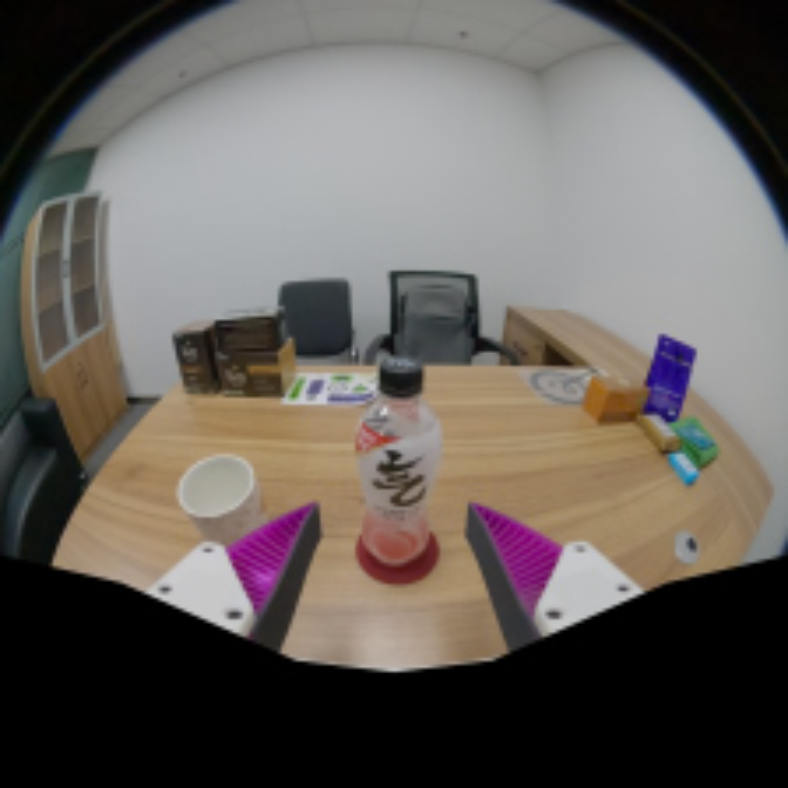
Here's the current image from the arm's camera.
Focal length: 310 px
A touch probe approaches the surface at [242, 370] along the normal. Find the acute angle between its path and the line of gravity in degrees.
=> 89 degrees
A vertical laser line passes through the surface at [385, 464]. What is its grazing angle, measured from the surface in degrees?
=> 8 degrees
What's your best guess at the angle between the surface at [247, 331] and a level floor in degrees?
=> 87 degrees
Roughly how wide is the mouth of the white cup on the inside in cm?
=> 8.5 centimeters
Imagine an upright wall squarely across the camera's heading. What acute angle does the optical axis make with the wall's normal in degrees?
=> 29 degrees
